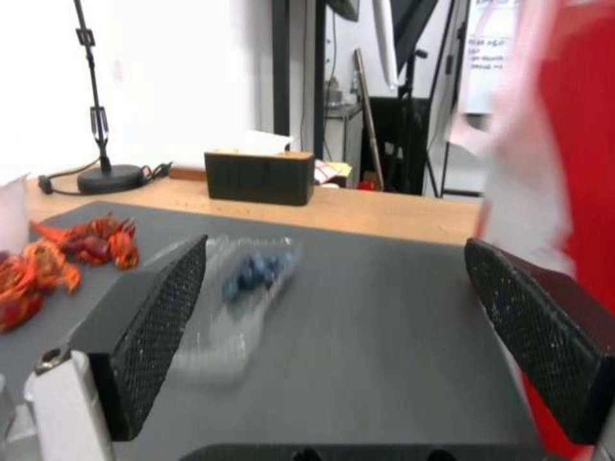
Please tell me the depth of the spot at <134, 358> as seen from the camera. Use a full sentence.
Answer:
From the viewpoint of this photo, the spot at <134, 358> is 7.3 centimeters away.
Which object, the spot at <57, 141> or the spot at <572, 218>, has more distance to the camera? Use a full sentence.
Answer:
Looking at the spot at <57, 141> and the spot at <572, 218>, the one further back is the spot at <57, 141>.
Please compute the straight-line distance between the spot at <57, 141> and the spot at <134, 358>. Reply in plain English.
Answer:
Straight-line distance, the spot at <57, 141> to the spot at <134, 358>: 118.5 centimeters.
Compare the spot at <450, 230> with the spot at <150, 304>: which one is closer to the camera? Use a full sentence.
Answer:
Comparing the spot at <450, 230> with the spot at <150, 304>, the nearer to the camera is the spot at <150, 304>.
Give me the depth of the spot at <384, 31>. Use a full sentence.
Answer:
The distance from the camera to the spot at <384, 31> comes out to 112.9 centimeters.
